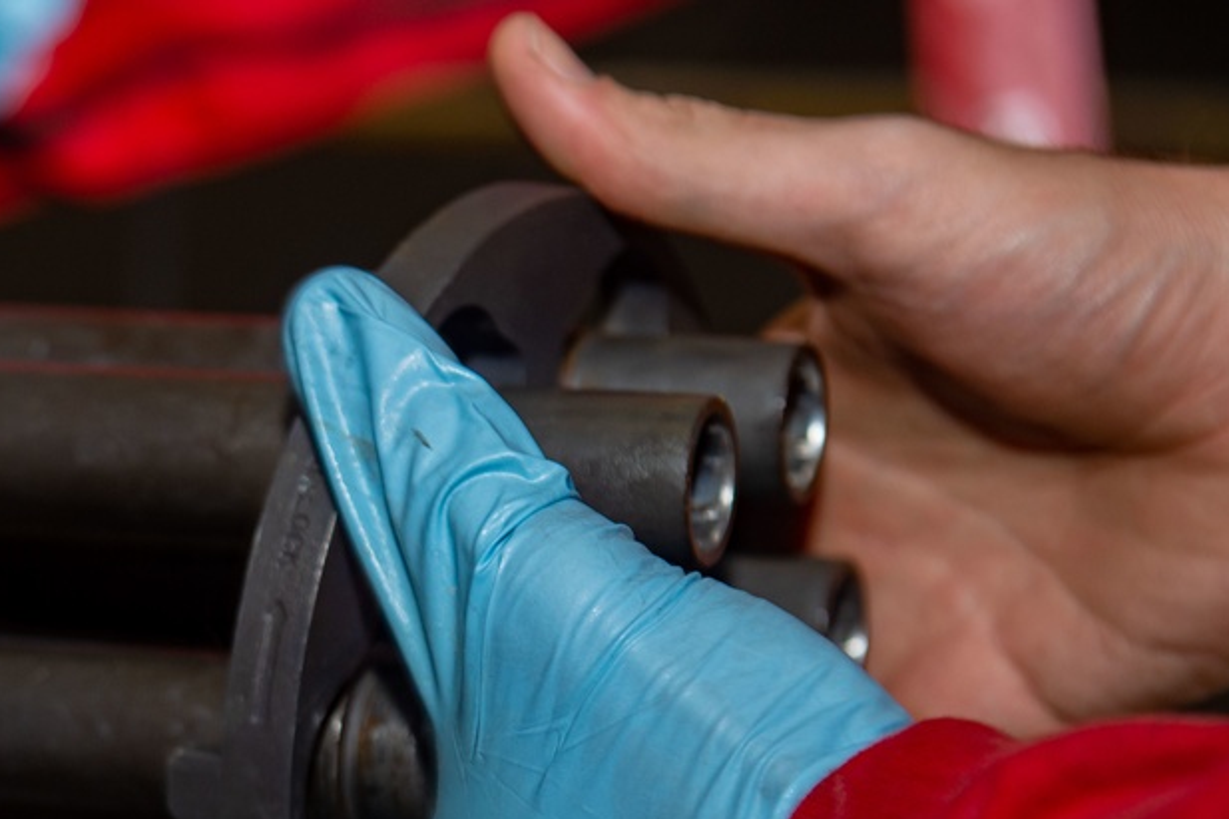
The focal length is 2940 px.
Question: Find the distance between the cylindrical metal rod at [753, 403] and the greasy metal part at [327, 610]. (in millimeters) No need to be exact. Leave out the unit.
Answer: 97

Question: Of pixel [979, 487] and the cylindrical metal rod at [753, 403], which is a longer way from the camera?
Answer: pixel [979, 487]

Question: How far do you reckon pixel [1052, 539] is from pixel [1050, 222], in millimeters? No need to be exact. Leave out the unit.
Answer: 98

